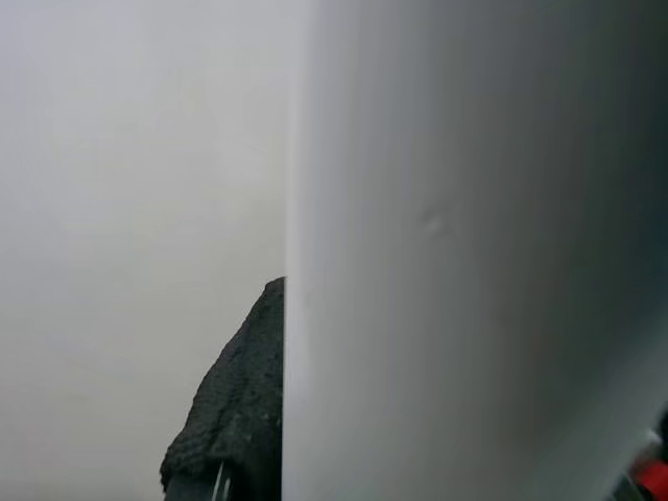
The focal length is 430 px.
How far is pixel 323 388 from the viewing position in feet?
0.255

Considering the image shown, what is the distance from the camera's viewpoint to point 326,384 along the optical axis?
7.9 centimetres

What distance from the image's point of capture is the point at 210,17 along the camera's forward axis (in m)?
0.222

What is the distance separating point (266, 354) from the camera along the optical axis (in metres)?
0.066

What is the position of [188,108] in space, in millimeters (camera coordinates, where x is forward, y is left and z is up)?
(238, 84, 79)

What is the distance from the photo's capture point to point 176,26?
0.732ft

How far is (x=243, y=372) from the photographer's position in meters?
0.064

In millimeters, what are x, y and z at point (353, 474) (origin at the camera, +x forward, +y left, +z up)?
(68, -3, -36)

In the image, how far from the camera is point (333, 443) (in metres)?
0.070

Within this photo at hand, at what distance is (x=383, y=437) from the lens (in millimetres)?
77

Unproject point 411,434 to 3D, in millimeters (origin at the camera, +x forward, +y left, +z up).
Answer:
(80, -14, -35)

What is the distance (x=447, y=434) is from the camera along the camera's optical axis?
3.29 inches
